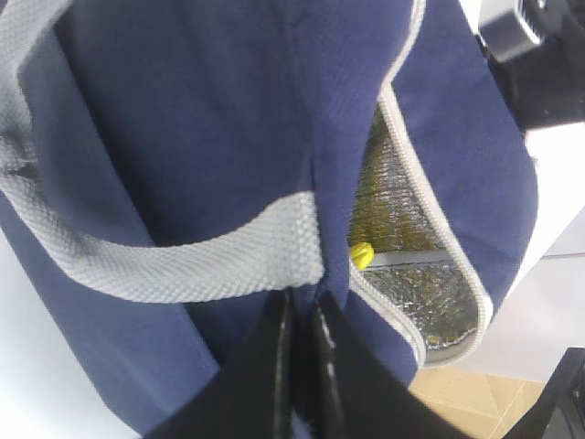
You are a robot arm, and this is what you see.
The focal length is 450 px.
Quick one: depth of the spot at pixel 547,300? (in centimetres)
88.3cm
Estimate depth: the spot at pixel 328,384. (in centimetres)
7.5cm
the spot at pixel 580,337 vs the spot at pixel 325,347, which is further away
the spot at pixel 580,337
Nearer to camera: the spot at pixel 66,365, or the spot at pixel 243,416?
the spot at pixel 243,416
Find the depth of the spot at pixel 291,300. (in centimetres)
10.5cm
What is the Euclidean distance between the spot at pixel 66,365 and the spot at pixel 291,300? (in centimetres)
22.8cm
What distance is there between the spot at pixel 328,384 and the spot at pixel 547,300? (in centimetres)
95.7cm
